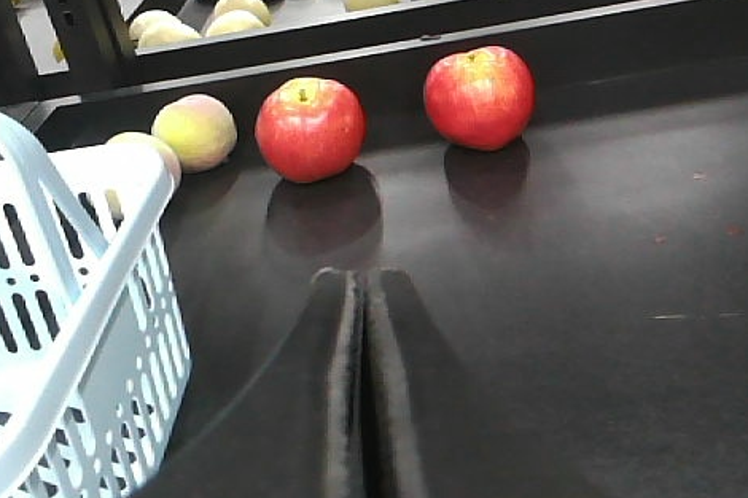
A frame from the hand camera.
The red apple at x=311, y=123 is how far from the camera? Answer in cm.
67.3 centimeters
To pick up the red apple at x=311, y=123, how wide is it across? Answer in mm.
98 millimeters
